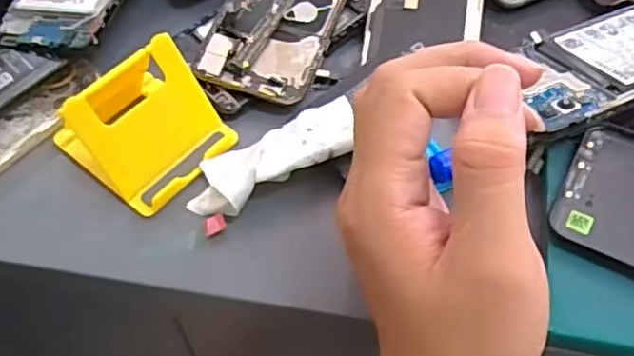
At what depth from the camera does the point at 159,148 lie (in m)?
0.334

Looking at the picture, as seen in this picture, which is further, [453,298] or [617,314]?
[617,314]

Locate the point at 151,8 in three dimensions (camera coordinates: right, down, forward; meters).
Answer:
(-0.111, -0.113, 0.419)

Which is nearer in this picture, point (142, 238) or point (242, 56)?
point (142, 238)

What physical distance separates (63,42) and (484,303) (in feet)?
0.924

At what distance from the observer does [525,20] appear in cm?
39.4

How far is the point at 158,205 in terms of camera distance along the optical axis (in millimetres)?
323

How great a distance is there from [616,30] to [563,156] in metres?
0.102

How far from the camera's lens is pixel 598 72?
343 mm

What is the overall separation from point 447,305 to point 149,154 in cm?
18.7

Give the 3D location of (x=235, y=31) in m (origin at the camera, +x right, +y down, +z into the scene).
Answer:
(-0.049, -0.087, 0.376)

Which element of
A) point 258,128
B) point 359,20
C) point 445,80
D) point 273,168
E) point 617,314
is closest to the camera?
point 445,80

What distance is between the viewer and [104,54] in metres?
0.389

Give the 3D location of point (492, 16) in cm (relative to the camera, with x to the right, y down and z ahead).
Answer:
(10.7, -9.9, 39.7)

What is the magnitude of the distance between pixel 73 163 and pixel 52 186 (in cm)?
1.7

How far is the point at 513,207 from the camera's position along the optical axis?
0.675 ft

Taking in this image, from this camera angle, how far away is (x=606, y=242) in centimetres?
29.3

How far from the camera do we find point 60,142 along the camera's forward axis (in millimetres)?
349

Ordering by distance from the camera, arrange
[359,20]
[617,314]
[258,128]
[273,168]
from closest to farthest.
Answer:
[617,314] < [273,168] < [258,128] < [359,20]

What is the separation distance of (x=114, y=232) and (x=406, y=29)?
0.677 ft

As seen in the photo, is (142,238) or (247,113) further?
(247,113)

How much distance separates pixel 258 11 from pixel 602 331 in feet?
0.826

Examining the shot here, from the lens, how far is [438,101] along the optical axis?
0.229 m
